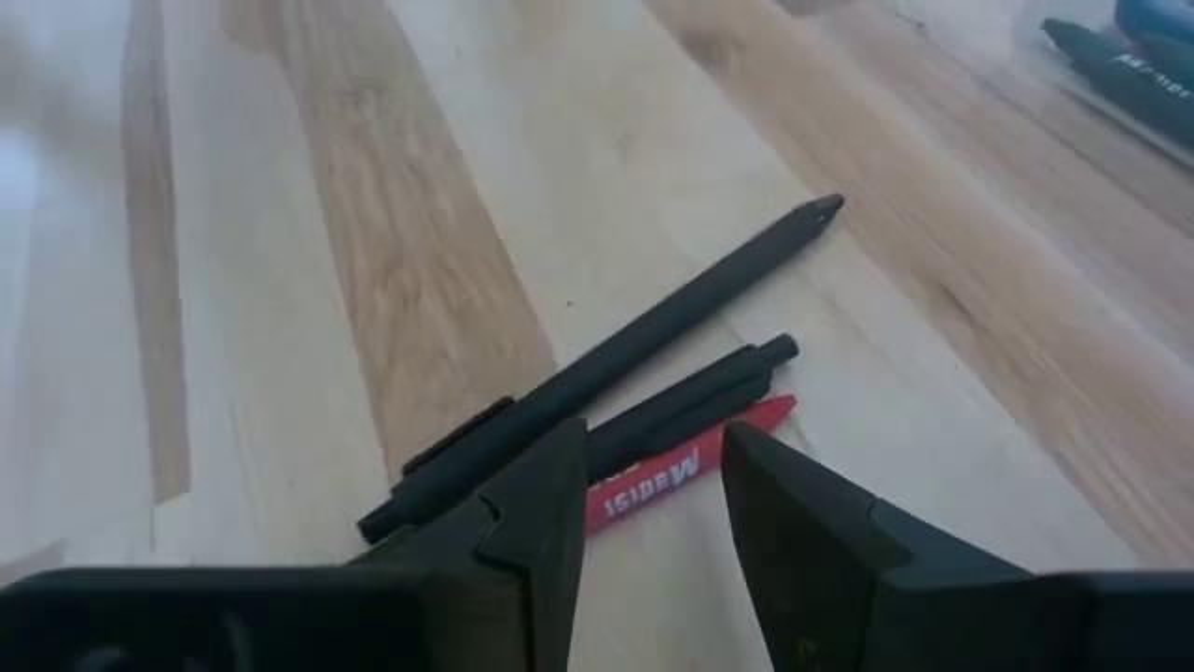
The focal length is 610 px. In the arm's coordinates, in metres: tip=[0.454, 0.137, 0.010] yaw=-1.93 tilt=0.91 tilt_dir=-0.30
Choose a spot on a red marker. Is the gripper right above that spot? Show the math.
Red marker: pixel (681, 465)
Spot straight below the gripper: (656, 484)
Error right in the picture ≈ 0.006 m
Error up in the picture ≈ 0.004 m
Picture right, in the arm's axes = (cos(yaw), sin(yaw)) = (cos(-1.93), sin(-1.93)) = (-0.352, -0.936)
Picture up, in the arm's axes = (-sin(yaw), cos(yaw)) = (0.936, -0.352)
Move = error right × picture right + error up × picture up = 0.006 × (-0.352, -0.936) + 0.004 × (0.936, -0.352) = (0.002, -0.007) m
New position = tip + move = (0.454, 0.137) + (0.002, -0.007) = (0.456, 0.130) m
Distance to move = √(0.002² + (-0.007)²) = 0.007 m
Lined up (within 0.02 m)? 0.007 < 0.02, so yes
